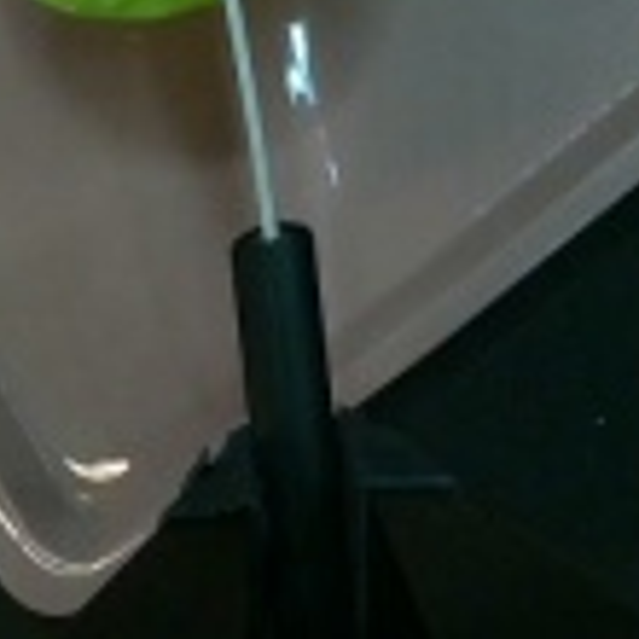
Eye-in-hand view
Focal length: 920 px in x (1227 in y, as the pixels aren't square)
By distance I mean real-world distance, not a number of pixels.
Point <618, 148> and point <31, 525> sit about 143 mm from each other.
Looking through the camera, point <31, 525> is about 204 mm away.
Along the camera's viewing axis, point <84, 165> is 211 mm out.
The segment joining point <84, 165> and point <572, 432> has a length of 120 mm.
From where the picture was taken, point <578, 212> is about 196 mm away.
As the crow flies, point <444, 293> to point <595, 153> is 39 mm.
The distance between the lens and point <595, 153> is 198 mm.
